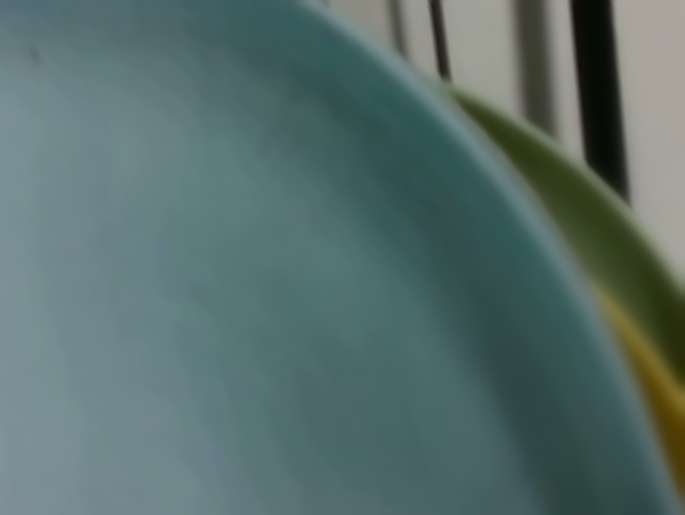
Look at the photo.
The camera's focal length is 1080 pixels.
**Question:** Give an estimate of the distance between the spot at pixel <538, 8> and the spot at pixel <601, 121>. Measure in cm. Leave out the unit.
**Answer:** 3.4

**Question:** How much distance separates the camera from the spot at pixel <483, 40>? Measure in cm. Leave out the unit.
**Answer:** 30.3

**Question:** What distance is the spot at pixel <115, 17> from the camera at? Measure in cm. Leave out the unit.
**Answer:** 15.6

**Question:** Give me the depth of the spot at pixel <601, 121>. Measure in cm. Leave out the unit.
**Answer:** 28.6

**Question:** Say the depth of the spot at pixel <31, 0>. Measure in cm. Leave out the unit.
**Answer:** 16.0

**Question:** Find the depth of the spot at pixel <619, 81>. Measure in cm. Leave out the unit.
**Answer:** 28.1

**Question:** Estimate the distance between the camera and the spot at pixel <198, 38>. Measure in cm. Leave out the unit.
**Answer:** 14.6

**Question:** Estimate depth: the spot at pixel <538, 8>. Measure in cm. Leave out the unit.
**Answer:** 29.1

